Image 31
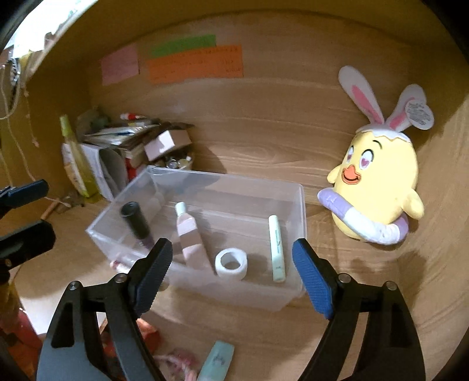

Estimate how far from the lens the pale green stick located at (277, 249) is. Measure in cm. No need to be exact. 23 cm
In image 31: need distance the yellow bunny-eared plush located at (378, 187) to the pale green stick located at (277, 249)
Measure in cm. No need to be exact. 16 cm
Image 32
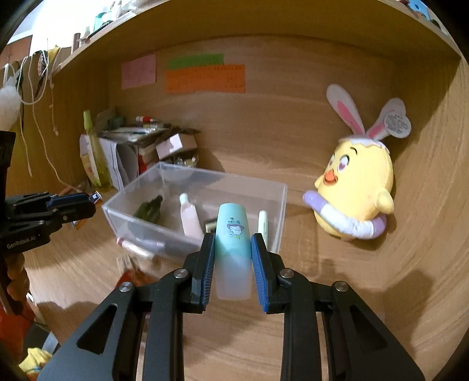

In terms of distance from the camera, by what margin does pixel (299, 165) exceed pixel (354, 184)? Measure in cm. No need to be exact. 16 cm
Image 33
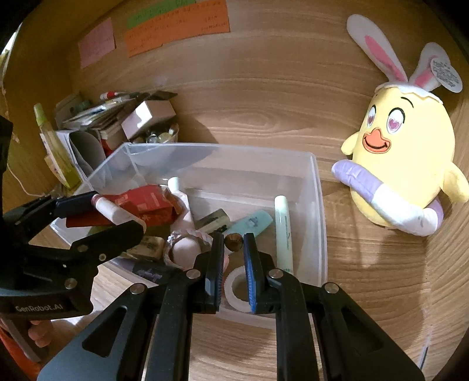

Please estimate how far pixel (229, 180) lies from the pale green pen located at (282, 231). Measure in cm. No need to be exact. 9 cm
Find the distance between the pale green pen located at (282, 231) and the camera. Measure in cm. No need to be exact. 18 cm
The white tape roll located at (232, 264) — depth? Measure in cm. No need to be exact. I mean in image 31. 22 cm
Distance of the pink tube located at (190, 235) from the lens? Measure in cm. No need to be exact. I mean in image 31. 26 cm
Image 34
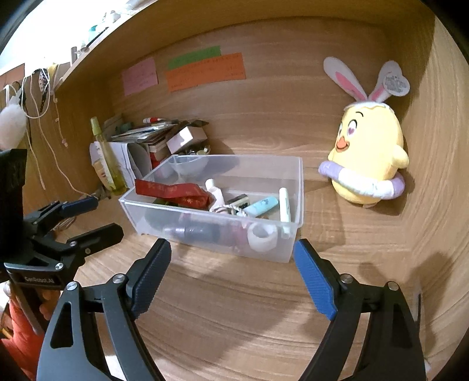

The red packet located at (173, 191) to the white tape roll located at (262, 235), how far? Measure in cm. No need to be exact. 17 cm
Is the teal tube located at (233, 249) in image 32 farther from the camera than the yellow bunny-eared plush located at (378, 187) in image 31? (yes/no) no
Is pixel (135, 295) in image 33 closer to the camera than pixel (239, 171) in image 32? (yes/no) yes
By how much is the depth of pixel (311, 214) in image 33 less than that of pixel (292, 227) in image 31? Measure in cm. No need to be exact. 12 cm
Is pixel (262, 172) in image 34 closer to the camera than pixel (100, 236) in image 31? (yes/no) no
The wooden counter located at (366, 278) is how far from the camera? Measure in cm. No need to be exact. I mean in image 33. 14 cm
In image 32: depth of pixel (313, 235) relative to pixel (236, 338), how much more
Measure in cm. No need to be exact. 14 cm
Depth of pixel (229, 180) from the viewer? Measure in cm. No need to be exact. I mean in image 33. 22 cm
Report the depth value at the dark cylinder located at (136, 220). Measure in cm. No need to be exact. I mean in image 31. 19 cm
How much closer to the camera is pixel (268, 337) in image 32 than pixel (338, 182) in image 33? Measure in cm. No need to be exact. 9 cm
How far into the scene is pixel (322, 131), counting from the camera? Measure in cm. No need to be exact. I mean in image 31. 29 cm
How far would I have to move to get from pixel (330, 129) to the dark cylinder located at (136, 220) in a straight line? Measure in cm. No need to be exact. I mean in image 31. 34 cm
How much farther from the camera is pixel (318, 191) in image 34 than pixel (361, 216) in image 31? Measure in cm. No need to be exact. 14 cm
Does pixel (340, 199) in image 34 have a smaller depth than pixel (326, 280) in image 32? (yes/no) no
